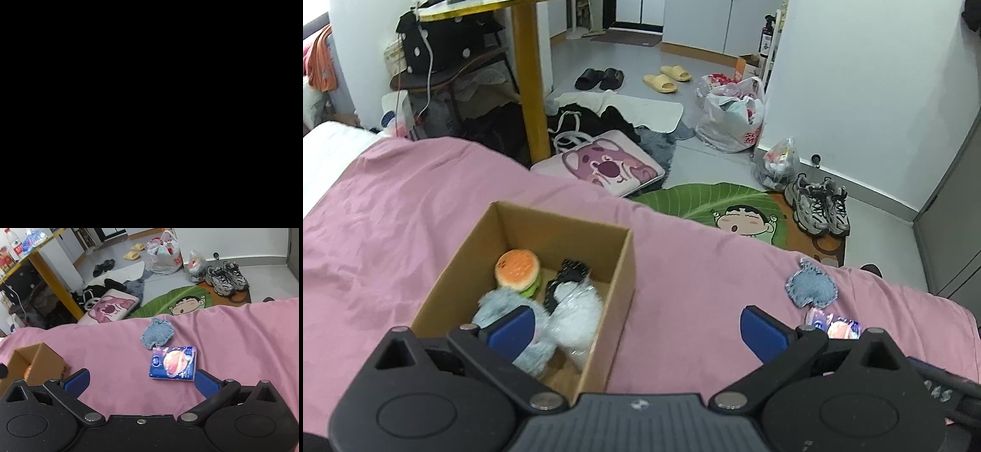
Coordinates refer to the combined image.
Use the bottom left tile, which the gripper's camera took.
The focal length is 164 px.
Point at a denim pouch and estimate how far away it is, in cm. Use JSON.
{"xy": [158, 335], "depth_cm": 27.9}
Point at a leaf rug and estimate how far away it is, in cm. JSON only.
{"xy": [181, 300], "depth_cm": 99.4}
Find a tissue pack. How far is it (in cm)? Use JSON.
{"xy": [173, 363], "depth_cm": 23.7}
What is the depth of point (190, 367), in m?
0.22
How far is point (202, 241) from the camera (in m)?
0.98
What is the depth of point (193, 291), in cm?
100.0
